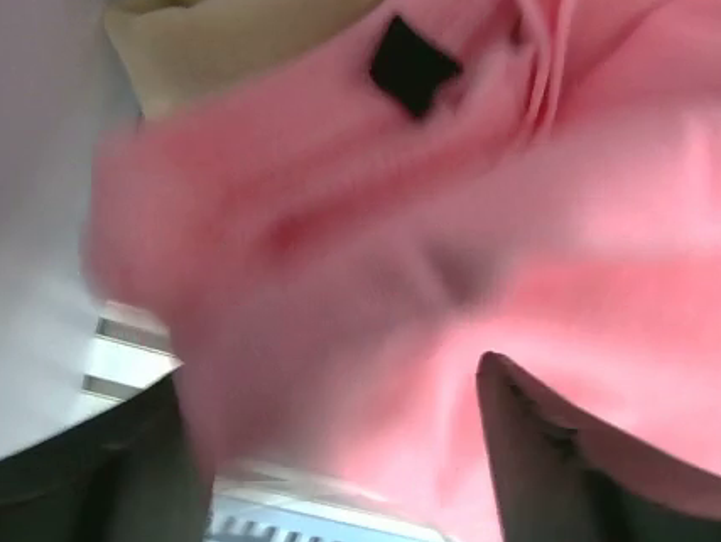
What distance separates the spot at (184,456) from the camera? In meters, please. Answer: ~0.112 meters
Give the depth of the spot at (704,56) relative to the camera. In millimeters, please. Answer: ~159 millimeters
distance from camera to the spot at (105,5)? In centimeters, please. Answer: ~15.4 centimeters
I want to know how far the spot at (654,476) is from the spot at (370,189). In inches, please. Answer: ~4.0 inches
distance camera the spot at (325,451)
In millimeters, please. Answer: ~170 millimeters
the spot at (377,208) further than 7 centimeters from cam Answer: yes
